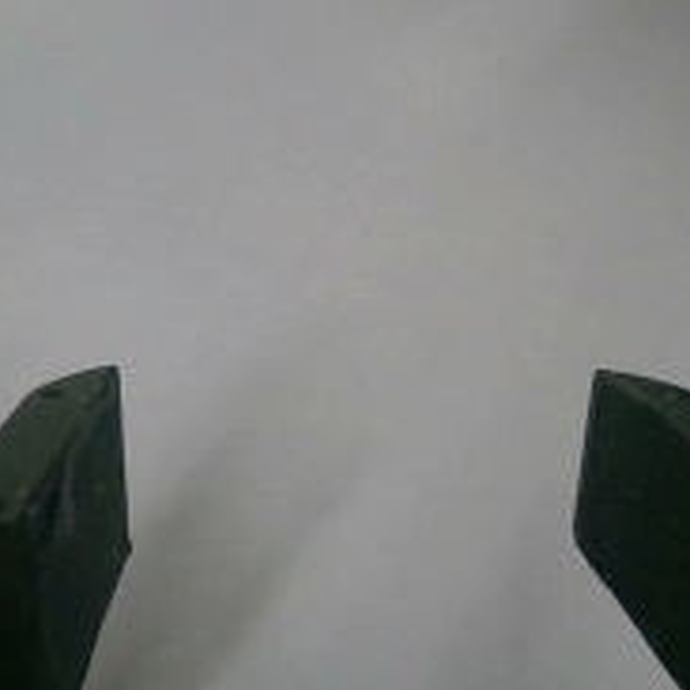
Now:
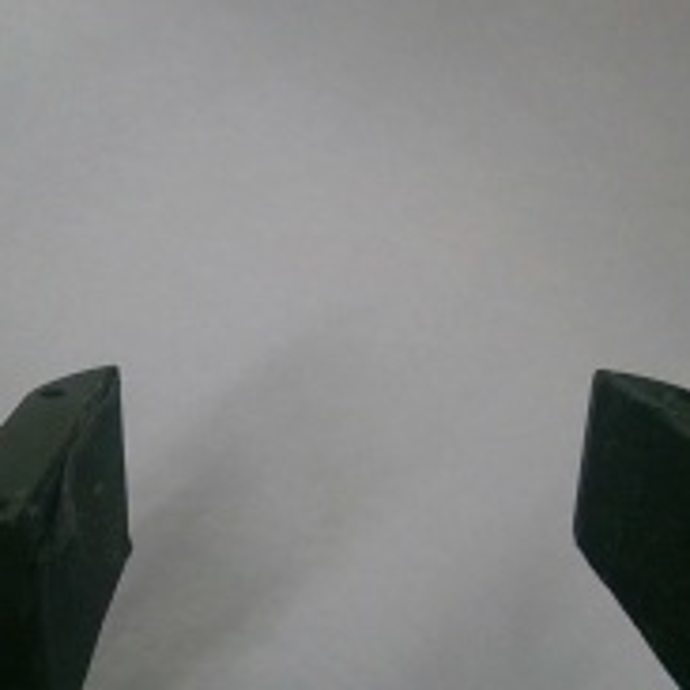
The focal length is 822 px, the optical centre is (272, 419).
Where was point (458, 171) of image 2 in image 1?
[279, 318]
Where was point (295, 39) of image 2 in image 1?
[75, 187]
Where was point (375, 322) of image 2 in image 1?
[191, 533]
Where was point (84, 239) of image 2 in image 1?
out of view
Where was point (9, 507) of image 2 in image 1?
on the gripper
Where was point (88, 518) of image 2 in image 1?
on the gripper
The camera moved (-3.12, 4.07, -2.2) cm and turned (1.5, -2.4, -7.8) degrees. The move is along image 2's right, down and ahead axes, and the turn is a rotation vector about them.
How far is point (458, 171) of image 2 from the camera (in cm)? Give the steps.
In image 1: (279, 318)
Lens distortion: small
Corrected for the turn = (279, 318) rotated by (-1.5, 2.4, 7.8) degrees = (325, 344)
Shift in y = 344 - 171 = 173 px
Pixels from centre = 344 - 419 = -75 px
Depth = (focal length · move down - pixels from centre · move ahead) / shift = (822 · 4.07 - (-75) · (-2.2)) / 173 = (3345.54 - 165) / 173 = 3180.54 / 173 = 18.4 cm
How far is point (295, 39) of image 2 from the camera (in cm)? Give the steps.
In image 1: (75, 187)
Lens distortion: small
Corrected for the turn = (75, 187) rotated by (-1.5, 2.4, 7.8) degrees = (143, 190)
Shift in x = 143 - 295 = -152 px
Pixels from centre = 143 - 272 = -129 px
Depth = (focal length · move right - pixels from centre · move ahead) / shift = (822 · (-3.12) - (-129) · (-2.2)) / (-152) = (-2564.64 - 283.8) / (-152) = -2848.44 / (-152) = 18.7 cm
